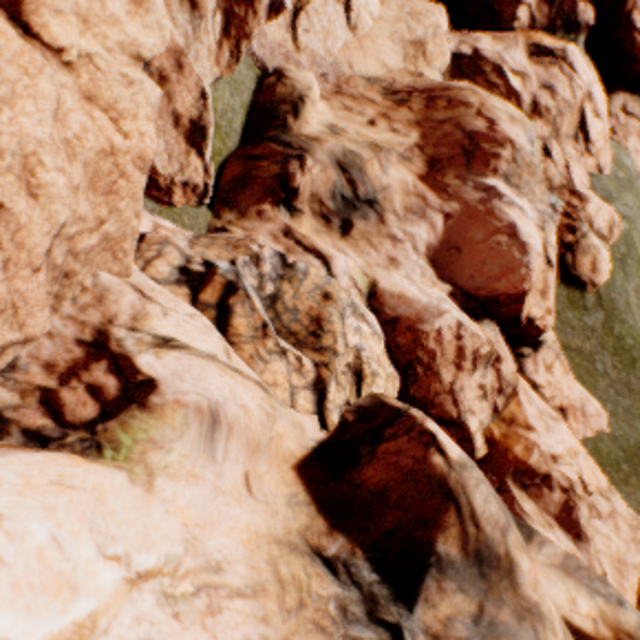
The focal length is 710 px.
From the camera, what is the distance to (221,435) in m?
8.27

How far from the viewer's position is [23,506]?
5784 mm

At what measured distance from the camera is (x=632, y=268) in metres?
20.6

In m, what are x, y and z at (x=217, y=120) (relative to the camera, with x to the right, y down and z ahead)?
(-1.88, -3.66, 13.16)

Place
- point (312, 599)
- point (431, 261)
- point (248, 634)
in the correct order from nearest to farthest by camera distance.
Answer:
point (248, 634), point (312, 599), point (431, 261)

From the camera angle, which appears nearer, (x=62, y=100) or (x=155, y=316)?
(x=62, y=100)

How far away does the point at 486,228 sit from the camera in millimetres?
13943

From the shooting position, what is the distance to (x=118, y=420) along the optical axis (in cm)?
757

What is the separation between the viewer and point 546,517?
13.5 meters

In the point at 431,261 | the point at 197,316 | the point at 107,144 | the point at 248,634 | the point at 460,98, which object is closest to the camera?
the point at 248,634

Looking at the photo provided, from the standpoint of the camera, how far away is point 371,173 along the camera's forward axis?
46.4 ft

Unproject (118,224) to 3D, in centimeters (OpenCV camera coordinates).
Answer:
(-253, -119, 894)

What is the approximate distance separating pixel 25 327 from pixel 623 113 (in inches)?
929

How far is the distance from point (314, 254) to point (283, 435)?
3794 mm

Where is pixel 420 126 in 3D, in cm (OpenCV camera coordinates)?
(224, -426, 1572)

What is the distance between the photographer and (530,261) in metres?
13.5

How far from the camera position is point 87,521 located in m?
6.25

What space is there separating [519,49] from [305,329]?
1591cm

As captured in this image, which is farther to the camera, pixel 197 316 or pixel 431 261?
pixel 431 261

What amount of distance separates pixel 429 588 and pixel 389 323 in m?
5.19

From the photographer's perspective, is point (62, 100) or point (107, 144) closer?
point (62, 100)

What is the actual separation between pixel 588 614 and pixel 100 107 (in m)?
9.26

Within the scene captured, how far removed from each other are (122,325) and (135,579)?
3.17 m
